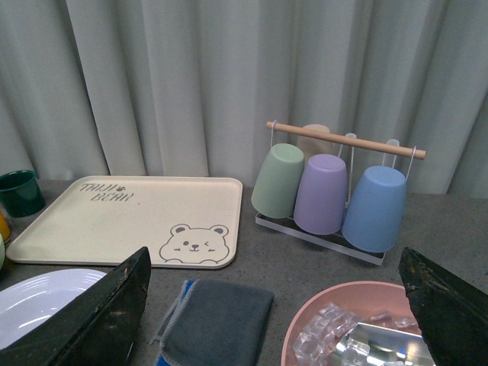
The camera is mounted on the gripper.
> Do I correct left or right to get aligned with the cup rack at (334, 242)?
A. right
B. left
A
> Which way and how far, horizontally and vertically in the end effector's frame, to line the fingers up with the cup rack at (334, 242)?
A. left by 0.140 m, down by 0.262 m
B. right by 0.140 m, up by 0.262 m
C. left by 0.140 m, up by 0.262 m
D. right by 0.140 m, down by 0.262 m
D
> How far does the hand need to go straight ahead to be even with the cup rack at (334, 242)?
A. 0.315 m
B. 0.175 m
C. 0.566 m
A
